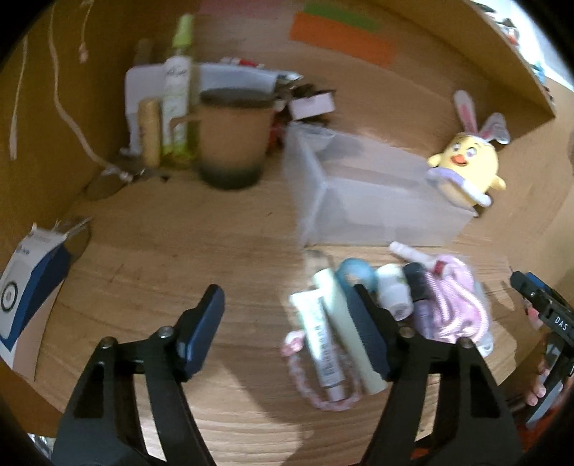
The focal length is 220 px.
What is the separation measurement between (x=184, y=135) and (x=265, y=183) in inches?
5.11

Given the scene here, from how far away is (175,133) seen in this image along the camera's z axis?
0.236m

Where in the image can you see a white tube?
[319,337]

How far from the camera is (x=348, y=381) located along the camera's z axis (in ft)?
0.425

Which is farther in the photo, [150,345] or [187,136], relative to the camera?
[187,136]

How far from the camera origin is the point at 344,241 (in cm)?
23.0

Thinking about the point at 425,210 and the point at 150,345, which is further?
the point at 425,210

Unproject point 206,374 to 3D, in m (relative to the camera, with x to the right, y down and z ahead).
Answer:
(-0.054, 0.095, 0.118)

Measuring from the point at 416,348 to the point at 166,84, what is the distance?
0.317 m

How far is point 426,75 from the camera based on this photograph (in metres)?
0.313

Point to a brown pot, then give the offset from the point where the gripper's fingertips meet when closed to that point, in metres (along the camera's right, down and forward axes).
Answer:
(233, 140), offset (-0.057, -0.134, 0.087)

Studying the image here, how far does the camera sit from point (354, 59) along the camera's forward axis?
0.311 metres

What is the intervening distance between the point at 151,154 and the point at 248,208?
16.5 centimetres

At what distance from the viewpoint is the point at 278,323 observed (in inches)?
6.25

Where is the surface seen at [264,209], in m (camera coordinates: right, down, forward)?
(-0.026, -0.026, 0.252)

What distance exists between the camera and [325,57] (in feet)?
1.023

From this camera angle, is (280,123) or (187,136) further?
(280,123)

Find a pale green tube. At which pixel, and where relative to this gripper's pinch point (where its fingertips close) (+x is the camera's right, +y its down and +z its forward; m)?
(342, 318), offset (0.041, 0.028, 0.018)

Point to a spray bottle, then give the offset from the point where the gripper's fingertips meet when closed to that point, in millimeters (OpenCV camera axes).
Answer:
(178, 100), offset (-132, -196, 79)

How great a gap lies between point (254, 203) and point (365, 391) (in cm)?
22.4

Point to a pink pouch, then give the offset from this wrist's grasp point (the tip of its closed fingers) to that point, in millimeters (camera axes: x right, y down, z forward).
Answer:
(452, 305), offset (158, 35, 28)

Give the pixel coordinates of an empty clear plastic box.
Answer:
(377, 222)

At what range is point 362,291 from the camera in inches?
3.92
